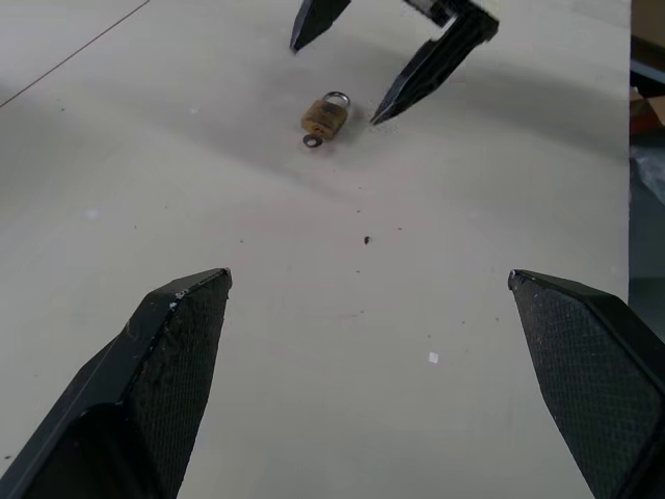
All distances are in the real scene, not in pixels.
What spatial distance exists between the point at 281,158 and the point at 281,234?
0.050 metres

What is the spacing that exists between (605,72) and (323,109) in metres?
0.238

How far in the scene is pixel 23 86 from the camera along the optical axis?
23.1 centimetres

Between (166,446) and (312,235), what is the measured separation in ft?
0.467

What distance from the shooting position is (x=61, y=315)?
161 mm

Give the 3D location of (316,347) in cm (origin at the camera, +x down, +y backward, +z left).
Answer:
(3.9, -16.7, 0.6)

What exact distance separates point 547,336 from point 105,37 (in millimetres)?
303

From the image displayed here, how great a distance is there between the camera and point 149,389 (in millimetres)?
62

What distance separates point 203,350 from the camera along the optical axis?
0.270 feet

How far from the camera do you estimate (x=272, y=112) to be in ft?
0.796

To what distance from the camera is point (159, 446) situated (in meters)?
0.064

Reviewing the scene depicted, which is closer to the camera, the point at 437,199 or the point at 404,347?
the point at 404,347

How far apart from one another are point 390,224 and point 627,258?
130mm

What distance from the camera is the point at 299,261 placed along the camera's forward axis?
0.630ft

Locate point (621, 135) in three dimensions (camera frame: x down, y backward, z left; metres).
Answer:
(-0.079, -0.276, -0.197)

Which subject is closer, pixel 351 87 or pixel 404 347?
pixel 404 347

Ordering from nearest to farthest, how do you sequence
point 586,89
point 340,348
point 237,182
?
point 340,348 < point 237,182 < point 586,89

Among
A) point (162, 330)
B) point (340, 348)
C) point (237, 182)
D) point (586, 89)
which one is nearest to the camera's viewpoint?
point (162, 330)

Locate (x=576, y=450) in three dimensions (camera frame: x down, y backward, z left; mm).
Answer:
(37, -76, -46)

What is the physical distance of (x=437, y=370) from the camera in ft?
0.556

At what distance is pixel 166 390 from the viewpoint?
0.067 metres

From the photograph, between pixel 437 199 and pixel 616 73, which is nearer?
pixel 437 199

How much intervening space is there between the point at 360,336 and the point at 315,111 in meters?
0.136
